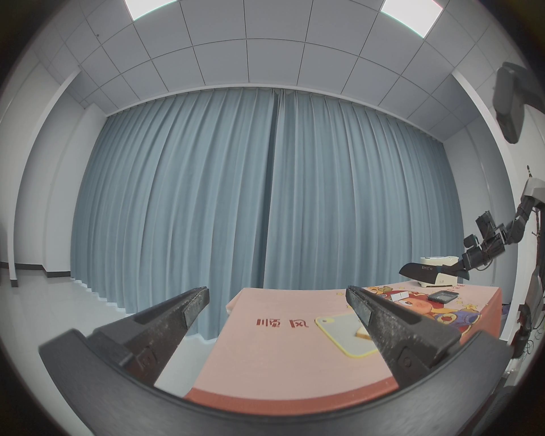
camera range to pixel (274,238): 3.9 ft
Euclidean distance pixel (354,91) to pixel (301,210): 5.8 ft
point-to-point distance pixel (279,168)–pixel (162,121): 5.4 ft
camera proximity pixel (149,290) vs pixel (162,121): pixel (149,290)
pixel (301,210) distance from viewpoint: 4.1 ft
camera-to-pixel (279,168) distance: 4.3 ft
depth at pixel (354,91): 4.6 ft
